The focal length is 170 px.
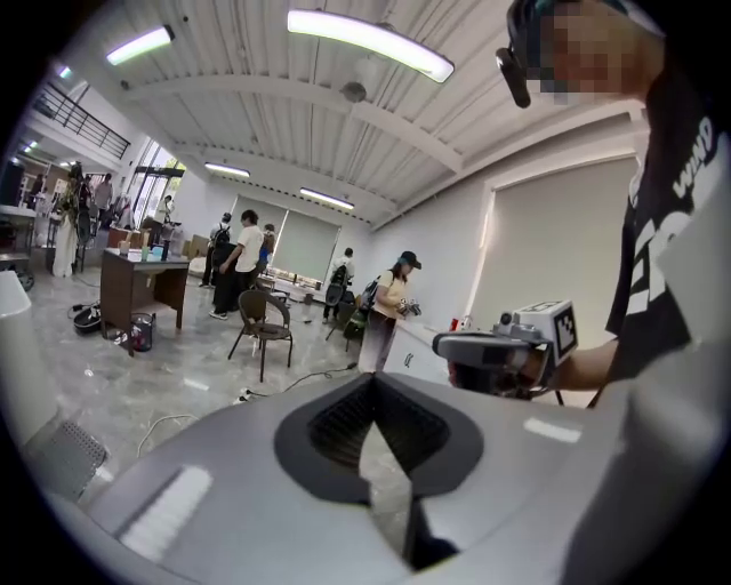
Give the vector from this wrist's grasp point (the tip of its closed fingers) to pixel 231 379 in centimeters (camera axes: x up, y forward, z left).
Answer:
(-67.8, 95.8, 114.2)

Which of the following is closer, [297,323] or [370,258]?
[297,323]

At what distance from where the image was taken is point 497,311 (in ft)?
4.45

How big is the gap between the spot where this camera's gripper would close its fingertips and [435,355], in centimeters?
116.8

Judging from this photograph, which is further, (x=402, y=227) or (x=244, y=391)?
(x=402, y=227)

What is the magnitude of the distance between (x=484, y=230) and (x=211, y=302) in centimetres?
407.8

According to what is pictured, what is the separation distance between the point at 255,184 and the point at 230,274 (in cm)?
327.7

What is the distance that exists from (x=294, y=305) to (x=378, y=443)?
11.862ft

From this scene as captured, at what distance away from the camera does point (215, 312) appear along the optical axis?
6.591ft

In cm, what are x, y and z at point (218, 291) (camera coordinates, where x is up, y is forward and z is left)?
(-3.0, 218.8, 241.1)

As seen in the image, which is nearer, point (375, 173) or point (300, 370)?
point (300, 370)

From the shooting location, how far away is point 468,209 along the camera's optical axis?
180.8cm

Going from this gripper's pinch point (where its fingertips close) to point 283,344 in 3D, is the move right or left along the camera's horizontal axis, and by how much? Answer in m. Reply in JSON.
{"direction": "left", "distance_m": 1.115}

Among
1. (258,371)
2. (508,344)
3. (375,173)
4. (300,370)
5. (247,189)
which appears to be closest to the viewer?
(508,344)

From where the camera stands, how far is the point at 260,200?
3.97 metres

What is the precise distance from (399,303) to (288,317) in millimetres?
1119

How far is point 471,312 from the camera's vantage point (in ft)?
5.35

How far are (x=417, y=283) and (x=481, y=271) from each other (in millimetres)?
994

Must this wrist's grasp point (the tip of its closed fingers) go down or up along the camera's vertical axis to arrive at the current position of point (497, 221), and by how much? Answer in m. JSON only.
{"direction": "up", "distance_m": 0.800}

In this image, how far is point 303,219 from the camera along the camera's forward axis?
14.174 feet

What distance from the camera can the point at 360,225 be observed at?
15.294 ft

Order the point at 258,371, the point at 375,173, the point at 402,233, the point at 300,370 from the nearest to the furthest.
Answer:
the point at 258,371 < the point at 300,370 < the point at 375,173 < the point at 402,233

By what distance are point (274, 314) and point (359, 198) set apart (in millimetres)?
2914

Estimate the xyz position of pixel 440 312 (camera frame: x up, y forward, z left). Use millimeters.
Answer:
(-264, 1922, -812)

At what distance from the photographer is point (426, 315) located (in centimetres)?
212.4

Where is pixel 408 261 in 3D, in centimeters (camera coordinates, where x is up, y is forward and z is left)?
(26.9, 155.6, -34.5)

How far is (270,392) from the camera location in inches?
44.78
